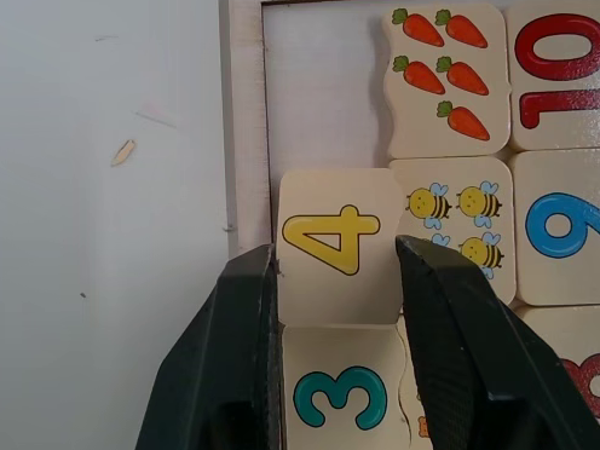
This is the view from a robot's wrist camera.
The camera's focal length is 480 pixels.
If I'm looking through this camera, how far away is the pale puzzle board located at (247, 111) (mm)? around 116 mm
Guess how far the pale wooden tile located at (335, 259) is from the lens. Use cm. around 10.1 cm
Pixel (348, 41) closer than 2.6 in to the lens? no
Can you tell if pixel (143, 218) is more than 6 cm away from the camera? yes
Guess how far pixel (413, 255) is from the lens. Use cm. around 9.0 cm
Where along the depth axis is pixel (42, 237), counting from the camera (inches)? around 4.7 in
